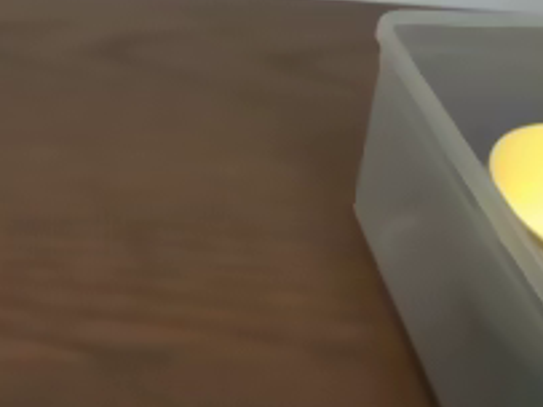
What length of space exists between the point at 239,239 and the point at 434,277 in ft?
0.326

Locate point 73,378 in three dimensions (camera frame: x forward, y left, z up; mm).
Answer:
(312, 72, -64)

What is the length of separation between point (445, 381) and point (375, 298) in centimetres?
6.0

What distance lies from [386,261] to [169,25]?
0.824 feet

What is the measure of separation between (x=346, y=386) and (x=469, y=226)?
0.276ft

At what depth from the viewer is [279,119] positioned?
48.7 cm

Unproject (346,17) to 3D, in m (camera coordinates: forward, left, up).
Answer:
(0.617, -0.051, 0.131)

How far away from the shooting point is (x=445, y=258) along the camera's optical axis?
1.039ft

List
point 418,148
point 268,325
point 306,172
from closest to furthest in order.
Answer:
point 418,148 → point 268,325 → point 306,172

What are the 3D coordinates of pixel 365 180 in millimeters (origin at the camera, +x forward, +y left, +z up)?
(401, -41, 11)

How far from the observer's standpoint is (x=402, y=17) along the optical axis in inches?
14.84

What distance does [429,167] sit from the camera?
1.065 ft

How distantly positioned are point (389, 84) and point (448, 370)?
0.377ft

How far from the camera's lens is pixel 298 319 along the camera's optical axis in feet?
1.188

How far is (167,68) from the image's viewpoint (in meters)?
0.509

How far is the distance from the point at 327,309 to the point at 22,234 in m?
0.134

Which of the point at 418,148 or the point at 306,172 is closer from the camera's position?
the point at 418,148

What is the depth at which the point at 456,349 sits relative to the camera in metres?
0.317

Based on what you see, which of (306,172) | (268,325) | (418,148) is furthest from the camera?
(306,172)

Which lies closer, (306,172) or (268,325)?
(268,325)

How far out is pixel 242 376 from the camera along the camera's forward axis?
330 mm

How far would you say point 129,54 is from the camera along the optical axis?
51.6 centimetres
